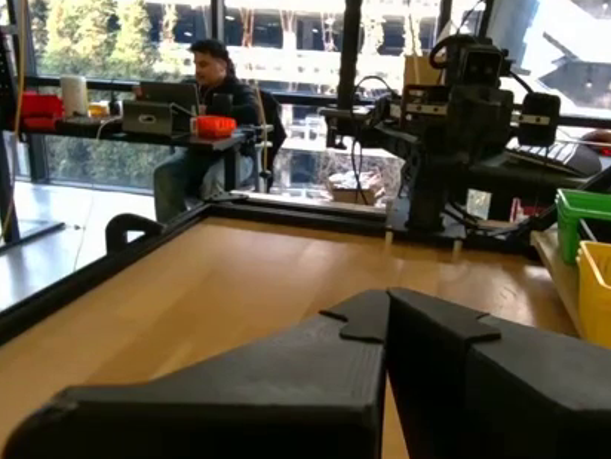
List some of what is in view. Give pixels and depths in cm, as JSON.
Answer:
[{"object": "person", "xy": [212, 83], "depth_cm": 293.5}]

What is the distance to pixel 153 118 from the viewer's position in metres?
2.37

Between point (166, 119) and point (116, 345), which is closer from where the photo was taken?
point (116, 345)

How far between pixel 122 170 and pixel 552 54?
347.7cm

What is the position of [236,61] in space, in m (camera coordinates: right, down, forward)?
(-0.494, -1.218, 3.527)

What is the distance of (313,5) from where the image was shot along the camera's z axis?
3.34 metres

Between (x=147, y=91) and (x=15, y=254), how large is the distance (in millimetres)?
1531

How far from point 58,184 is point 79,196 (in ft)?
1.08

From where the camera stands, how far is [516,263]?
0.71 metres

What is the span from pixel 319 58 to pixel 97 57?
65.78 inches

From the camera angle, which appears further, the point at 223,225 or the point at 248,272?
the point at 223,225

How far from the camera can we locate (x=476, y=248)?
758 mm

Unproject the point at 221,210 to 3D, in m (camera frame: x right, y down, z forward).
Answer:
(-0.147, -0.034, 0.869)

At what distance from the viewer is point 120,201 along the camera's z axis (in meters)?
4.20

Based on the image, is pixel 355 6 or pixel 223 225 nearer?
pixel 223 225

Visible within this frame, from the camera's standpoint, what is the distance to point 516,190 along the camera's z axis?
1.04m

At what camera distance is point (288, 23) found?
11.146ft

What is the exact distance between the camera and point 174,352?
0.46 m
